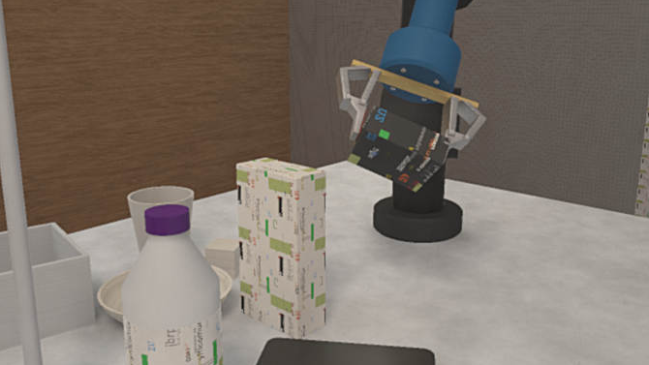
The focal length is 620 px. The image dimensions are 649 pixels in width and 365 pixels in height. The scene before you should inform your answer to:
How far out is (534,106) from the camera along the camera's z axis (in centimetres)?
279.1

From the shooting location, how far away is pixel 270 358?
0.563 m

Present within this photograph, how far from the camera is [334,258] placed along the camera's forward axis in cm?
81.5

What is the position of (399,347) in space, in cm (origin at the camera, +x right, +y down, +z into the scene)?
(6.9, 15.2, 58.3)

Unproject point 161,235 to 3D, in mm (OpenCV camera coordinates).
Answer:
(-108, 35, 416)

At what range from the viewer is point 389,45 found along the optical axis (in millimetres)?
616

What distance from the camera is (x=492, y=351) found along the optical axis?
0.591m

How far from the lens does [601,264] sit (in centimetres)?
79.5

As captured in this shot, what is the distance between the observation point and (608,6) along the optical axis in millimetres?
2486

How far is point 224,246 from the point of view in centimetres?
75.2

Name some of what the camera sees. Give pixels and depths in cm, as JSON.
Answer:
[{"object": "block", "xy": [225, 256], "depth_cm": 74.3}, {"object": "bottle", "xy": [172, 319], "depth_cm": 41.2}, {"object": "box", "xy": [282, 245], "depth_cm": 59.9}]

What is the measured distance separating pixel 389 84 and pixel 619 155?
2.257 metres
